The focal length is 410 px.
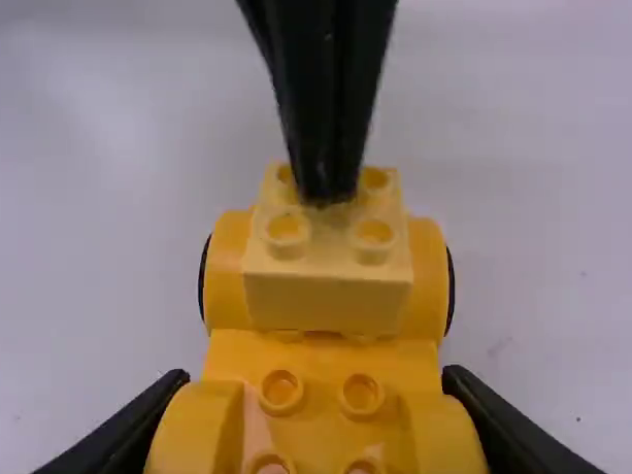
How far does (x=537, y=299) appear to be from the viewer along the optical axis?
0.399 feet

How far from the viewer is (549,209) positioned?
146 millimetres

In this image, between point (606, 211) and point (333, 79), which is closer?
point (333, 79)

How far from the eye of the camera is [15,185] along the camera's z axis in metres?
0.16

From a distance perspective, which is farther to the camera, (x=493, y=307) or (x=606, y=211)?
(x=606, y=211)

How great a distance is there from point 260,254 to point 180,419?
32 millimetres

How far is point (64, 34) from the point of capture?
0.24m

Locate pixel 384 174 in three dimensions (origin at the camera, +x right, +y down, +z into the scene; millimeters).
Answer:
(14, -13, 86)

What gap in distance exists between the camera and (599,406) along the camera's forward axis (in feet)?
0.33

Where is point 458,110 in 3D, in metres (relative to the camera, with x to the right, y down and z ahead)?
(0.066, -0.058, 0.187)

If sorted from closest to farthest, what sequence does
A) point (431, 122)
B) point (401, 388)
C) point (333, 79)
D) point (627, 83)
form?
point (333, 79) < point (401, 388) < point (431, 122) < point (627, 83)

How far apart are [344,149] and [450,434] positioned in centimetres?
5.2

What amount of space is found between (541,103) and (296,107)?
0.569 feet

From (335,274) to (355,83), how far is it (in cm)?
3.2

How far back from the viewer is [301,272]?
0.233ft

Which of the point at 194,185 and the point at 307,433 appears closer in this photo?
the point at 307,433

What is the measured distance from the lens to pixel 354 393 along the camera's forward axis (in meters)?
0.08

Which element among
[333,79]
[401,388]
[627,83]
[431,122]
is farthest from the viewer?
[627,83]

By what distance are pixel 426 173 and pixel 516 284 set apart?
0.06m

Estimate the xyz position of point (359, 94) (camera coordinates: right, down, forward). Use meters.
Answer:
(0.007, -0.023, 0.065)

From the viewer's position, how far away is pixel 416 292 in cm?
9.0

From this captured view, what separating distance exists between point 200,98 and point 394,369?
161 mm

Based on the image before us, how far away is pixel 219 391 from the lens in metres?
0.08
